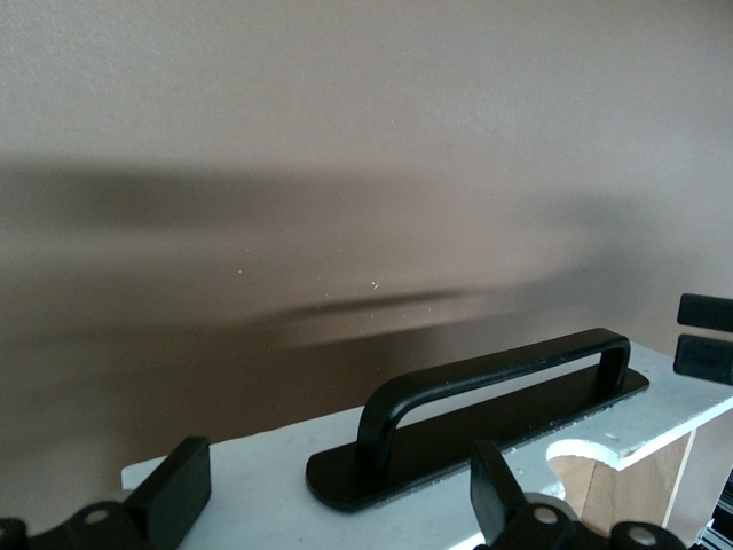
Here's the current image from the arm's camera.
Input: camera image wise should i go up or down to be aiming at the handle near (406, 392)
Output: Up
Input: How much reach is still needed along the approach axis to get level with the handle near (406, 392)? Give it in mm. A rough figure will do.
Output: 9 mm
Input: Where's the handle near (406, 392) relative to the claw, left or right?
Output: Right
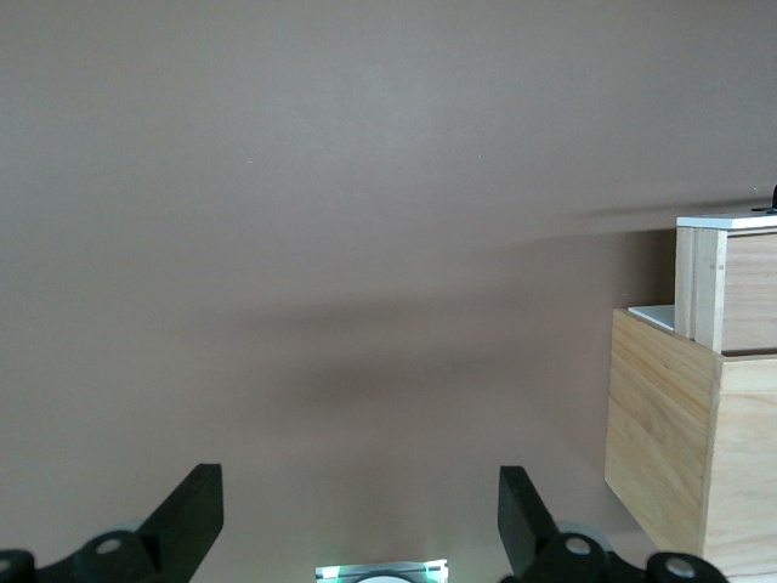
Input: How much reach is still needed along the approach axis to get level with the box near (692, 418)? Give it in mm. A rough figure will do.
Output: 285 mm
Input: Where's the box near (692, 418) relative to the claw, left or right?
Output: Right
